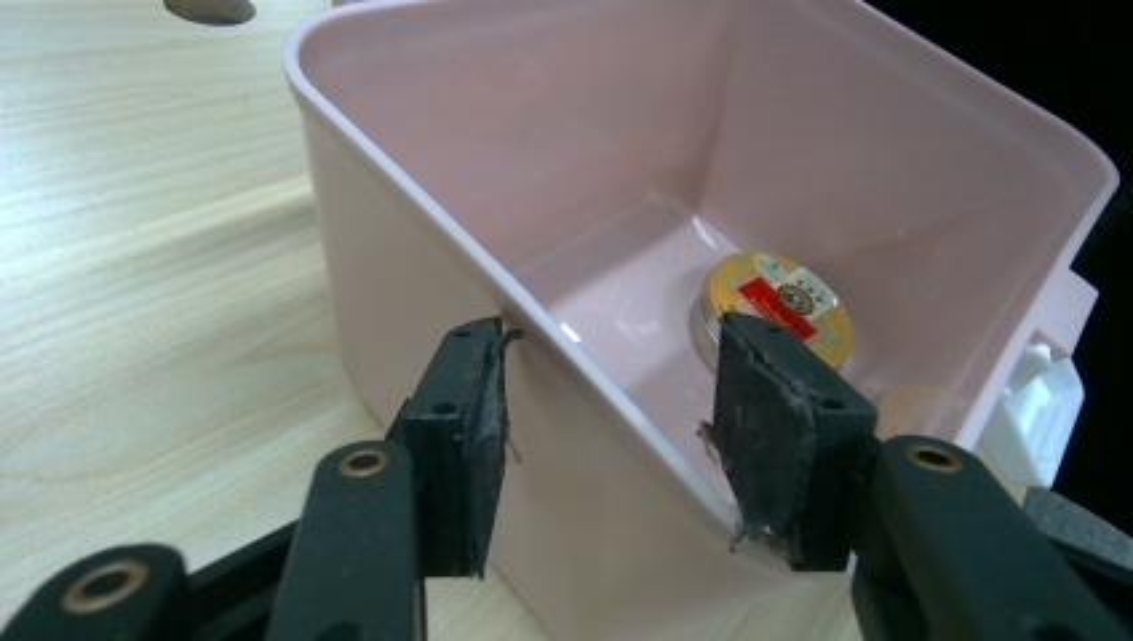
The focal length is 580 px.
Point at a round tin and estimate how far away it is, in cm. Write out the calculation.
Pixel: (757, 284)
Endpoints: (690, 311), (842, 308)
Size in the image = sqrt((842 - 690)^2 + (311 - 308)^2) = 152 px
True size: about 7.4 cm
Depth = focal length * true size / size in the image = 580 * 7.4 / 152 = 28.2 cm
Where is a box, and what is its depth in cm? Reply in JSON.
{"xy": [565, 148], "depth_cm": 26.5}
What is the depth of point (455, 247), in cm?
10.1
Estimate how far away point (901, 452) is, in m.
0.07
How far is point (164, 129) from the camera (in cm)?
27.8
